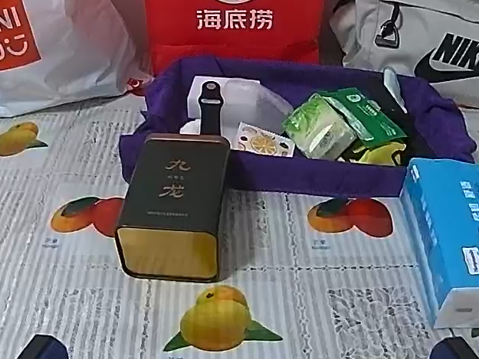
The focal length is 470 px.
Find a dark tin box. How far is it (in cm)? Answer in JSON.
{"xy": [173, 216], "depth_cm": 35.3}
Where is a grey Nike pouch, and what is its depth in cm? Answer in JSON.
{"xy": [457, 40], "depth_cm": 56.2}
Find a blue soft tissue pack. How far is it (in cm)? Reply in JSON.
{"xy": [472, 243], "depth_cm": 34.7}
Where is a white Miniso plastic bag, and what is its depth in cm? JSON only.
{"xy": [12, 1], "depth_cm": 42.5}
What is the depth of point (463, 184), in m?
0.397
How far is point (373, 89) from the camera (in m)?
0.531
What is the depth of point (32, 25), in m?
0.451
